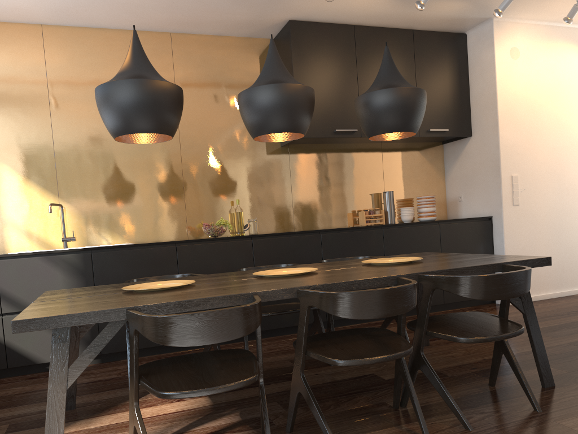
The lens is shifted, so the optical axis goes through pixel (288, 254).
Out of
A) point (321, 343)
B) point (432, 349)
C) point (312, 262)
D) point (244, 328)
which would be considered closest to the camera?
point (244, 328)

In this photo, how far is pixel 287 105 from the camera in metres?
2.48

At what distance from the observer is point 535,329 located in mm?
2614

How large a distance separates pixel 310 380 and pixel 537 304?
9.76 feet

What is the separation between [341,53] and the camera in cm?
466

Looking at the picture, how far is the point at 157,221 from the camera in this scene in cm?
459

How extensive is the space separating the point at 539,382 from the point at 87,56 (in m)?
4.26

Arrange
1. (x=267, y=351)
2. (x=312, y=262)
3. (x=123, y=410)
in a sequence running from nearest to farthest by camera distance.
1. (x=123, y=410)
2. (x=267, y=351)
3. (x=312, y=262)

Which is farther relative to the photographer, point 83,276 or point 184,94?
point 184,94

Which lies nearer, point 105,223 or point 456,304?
point 105,223

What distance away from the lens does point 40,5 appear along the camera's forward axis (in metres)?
3.89

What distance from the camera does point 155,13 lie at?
418cm

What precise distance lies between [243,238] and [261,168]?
1036mm

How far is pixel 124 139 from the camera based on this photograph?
251 cm

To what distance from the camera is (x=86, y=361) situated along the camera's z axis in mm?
1888

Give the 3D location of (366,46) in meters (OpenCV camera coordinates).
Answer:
(0.74, -1.98, 4.75)

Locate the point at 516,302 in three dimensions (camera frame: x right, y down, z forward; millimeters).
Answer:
(1182, 247, 2598)

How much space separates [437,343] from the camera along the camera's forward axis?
12.0 ft

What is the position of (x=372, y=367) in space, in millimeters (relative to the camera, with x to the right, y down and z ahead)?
(535, 721, 3187)

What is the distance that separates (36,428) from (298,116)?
2.08 m

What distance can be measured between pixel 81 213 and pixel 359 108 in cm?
273

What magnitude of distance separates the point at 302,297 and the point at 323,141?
3213mm

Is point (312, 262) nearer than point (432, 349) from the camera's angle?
No
